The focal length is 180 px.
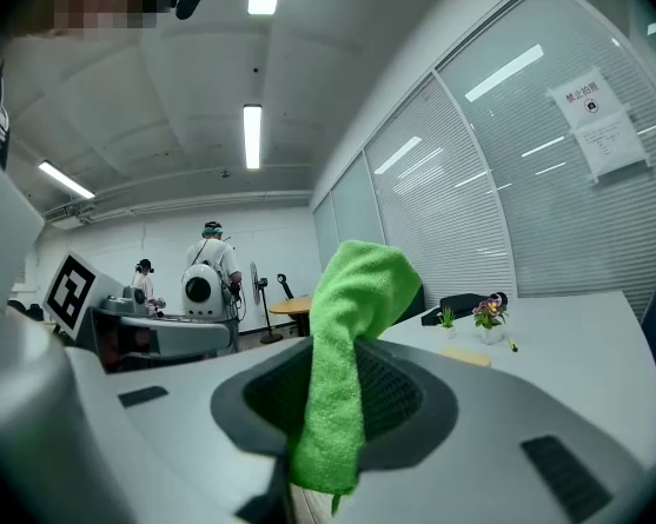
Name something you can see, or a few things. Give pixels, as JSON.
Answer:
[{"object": "thin tan slab", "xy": [464, 357]}]

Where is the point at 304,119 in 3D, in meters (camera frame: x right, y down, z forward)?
(-0.405, -2.287, 2.367)

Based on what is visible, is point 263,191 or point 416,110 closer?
point 416,110

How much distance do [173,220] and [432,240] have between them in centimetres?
452.3

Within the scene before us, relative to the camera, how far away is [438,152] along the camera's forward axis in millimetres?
986

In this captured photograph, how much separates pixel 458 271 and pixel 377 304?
1255 mm

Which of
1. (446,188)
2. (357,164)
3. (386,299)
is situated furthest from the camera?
(357,164)

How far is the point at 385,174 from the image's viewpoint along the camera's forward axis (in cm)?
154.7

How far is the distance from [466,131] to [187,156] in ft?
13.471

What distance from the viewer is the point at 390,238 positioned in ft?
5.424

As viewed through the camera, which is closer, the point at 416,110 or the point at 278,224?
the point at 416,110

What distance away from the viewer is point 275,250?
11.904 feet

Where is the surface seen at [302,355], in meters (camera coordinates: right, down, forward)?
(-0.014, 0.050, 0.090)

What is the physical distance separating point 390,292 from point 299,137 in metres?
3.503

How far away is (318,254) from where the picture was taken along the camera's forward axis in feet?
12.590

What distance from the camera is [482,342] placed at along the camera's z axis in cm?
47.2

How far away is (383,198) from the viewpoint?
5.410ft

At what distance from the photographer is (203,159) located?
2754 mm
